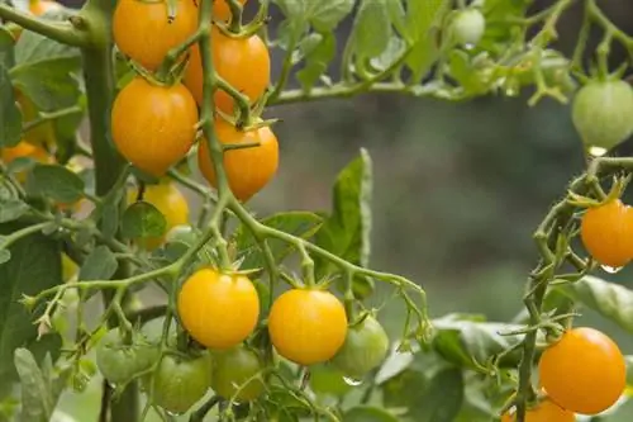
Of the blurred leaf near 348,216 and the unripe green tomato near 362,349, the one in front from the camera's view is the unripe green tomato.
